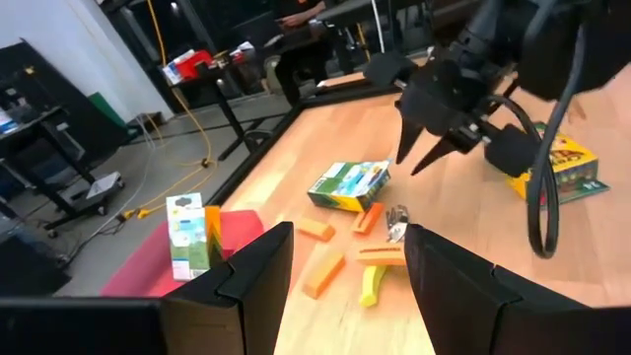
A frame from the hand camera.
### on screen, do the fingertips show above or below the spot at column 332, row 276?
above

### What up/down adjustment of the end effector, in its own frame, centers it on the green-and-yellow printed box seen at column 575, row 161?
3.7 cm down

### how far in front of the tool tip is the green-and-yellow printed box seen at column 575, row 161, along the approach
21.9 cm

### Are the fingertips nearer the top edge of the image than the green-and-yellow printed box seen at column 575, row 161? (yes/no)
no

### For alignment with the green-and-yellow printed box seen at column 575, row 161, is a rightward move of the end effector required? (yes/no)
yes

